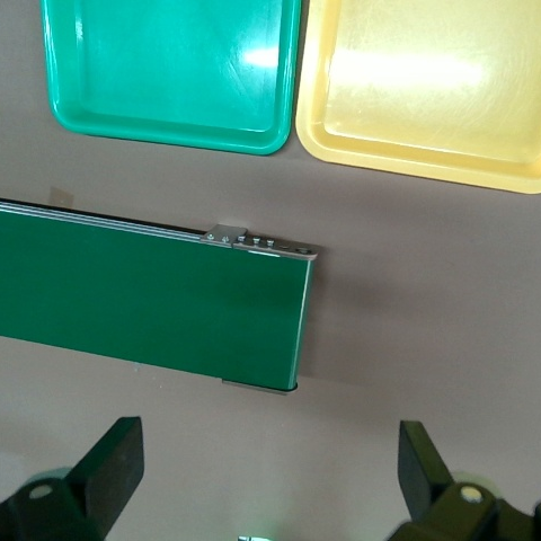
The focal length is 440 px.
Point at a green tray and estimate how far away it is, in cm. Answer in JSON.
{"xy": [177, 72], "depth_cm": 44.3}
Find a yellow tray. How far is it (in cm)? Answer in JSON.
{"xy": [477, 92], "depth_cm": 41.2}
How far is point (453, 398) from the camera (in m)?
0.524
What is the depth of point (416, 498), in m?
0.126
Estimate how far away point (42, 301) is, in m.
0.473
